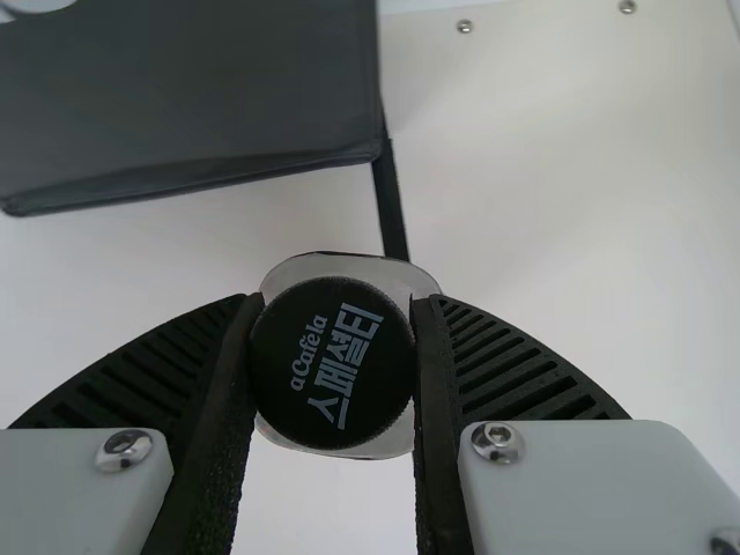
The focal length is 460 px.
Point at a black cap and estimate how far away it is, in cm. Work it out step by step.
Pixel: (332, 361)
Opposite edges: (332, 278), (332, 449)
Span in pixels = 449 - 278 = 171 px
Physical span ≈ 3.6 cm
Distance from the camera = focal length × physical span / span in pixels = 460 × 3.6 / 171 = 9.7 cm
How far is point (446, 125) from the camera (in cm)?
36.3
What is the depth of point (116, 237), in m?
0.345
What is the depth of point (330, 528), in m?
0.298
